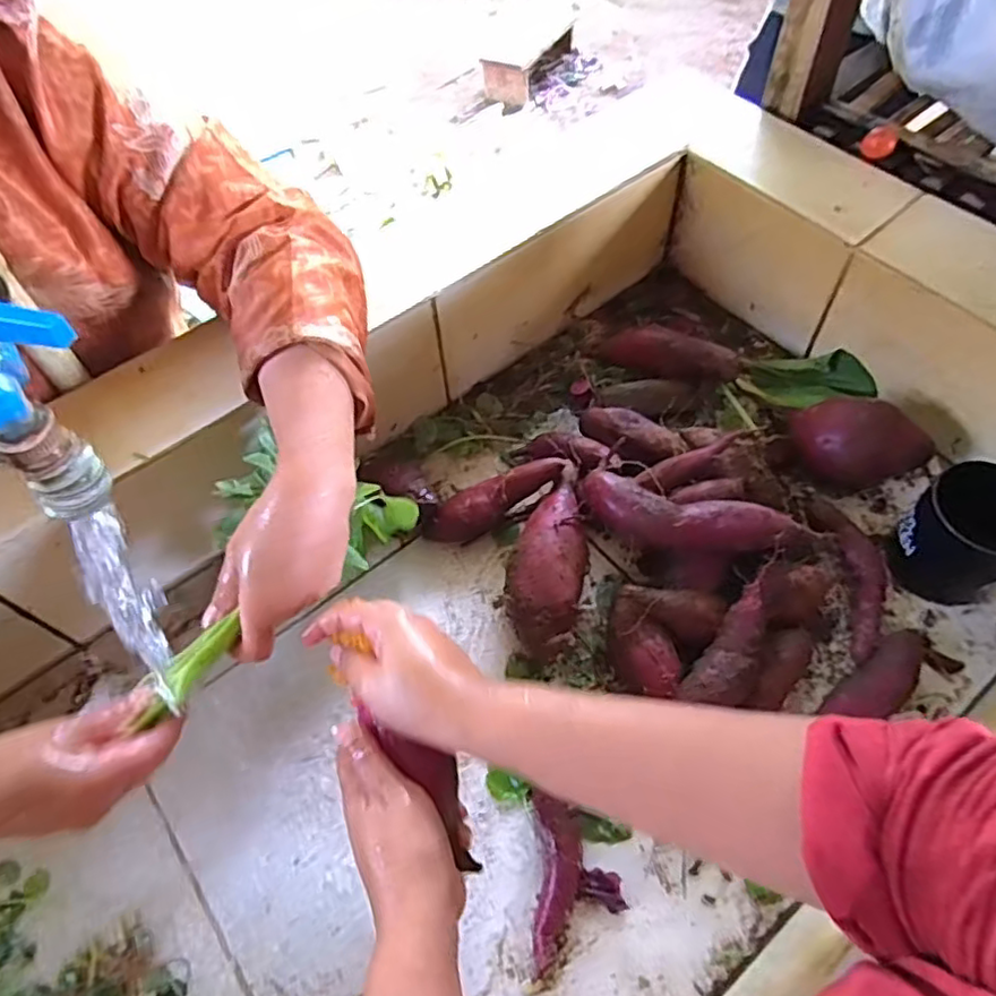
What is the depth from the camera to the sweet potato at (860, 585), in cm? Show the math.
Edge pixels: (813, 496), (865, 660)
True size across the line of sight ≈ 14.2 cm
Size in the image = √((865 − 813)² + (660 − 496)²) = 172 px
Focal length ≈ 690 px
Distance = focal length × true size / size in the image = 690 × 14.2 / 172 = 57.0 cm
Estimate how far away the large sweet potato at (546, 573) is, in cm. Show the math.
Edge pixels: (570, 464), (527, 651)
True size across the line of sight ≈ 16.0 cm
Size in the image = √((570 − 527)² + (651 − 464)²) = 192 px
Distance = focal length × true size / size in the image = 690 × 16.0 / 192 = 57.5 cm
